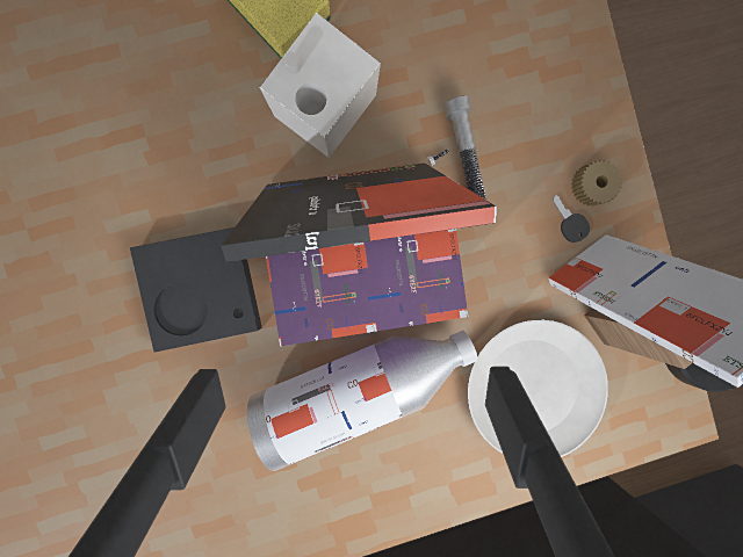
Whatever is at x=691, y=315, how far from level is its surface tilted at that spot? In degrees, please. 64
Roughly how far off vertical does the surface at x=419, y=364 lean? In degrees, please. 56
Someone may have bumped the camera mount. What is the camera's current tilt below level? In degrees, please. 86
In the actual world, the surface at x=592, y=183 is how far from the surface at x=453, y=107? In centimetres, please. 15.4
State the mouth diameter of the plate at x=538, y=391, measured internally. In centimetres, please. 13.7
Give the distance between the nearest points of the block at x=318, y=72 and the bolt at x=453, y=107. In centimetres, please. 6.5
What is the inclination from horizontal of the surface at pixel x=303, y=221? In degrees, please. 67
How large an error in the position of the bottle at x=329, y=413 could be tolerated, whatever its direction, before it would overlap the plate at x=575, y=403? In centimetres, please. 1.3
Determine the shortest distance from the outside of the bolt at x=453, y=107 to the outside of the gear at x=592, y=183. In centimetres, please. 9.2
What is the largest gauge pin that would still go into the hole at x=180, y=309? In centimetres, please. 4.8
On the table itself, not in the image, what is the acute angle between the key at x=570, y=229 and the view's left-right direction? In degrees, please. 56
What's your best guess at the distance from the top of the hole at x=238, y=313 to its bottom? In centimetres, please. 0.3
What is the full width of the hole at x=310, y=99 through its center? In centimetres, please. 2.5
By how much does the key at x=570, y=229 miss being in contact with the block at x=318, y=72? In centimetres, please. 20.3
